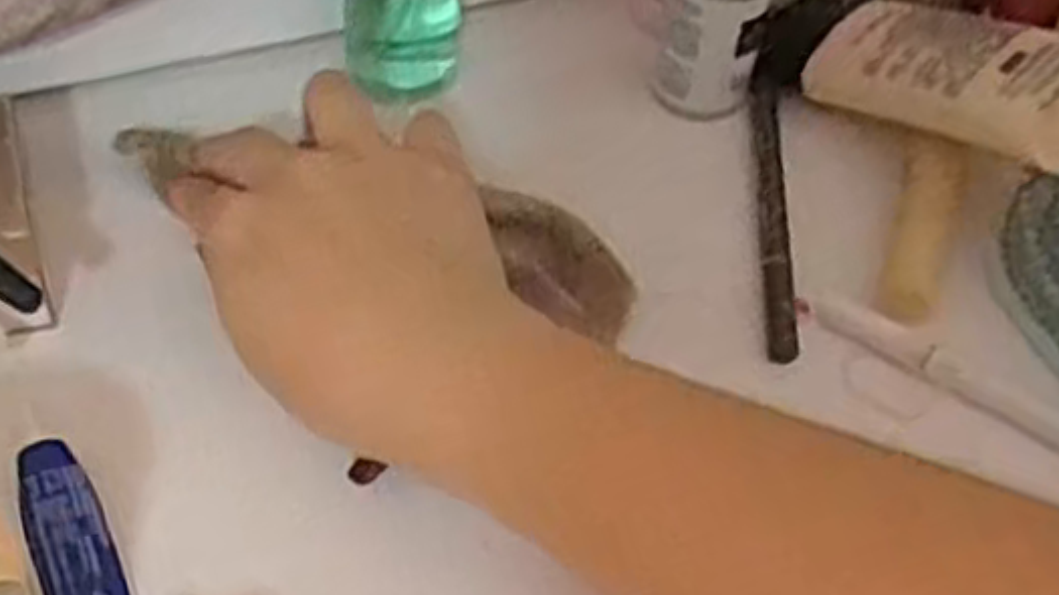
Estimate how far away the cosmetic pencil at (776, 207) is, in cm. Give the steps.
Edge pixels: (761, 82), (783, 366)
True size across the view ≈ 9.3 cm
Apparent size = sqrt((783 - 761)^2 + (366 - 82)^2) = 285 px
Focal length ≈ 1370 px
Distance = focal length * true size / apparent size = 1370 * 9.3 / 285 = 44.7 cm
